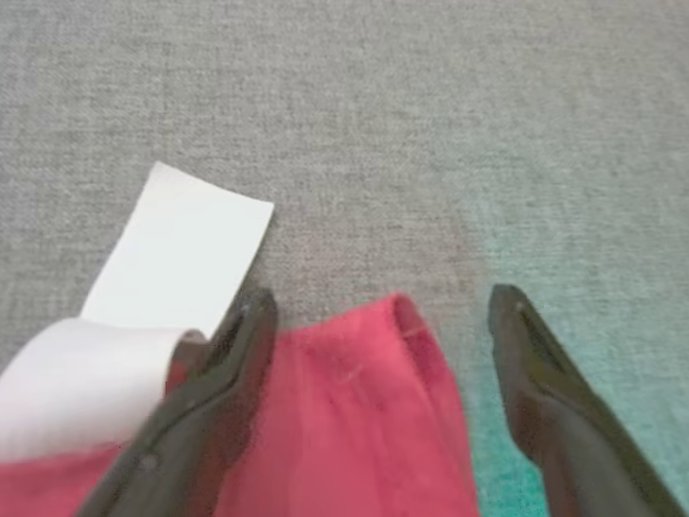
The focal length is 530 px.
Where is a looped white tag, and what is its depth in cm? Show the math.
Location: (157, 282)
Edge pixels: (29, 458), (227, 190)
Apparent size = sqrt((227 - 29)^2 + (458 - 190)^2) = 333 px
Actual size ≈ 5.9 cm
Depth = focal length * actual size / apparent size = 530 * 5.9 / 333 = 9.4 cm
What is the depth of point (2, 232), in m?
0.100
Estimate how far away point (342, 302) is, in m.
0.106
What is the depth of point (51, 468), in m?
0.082
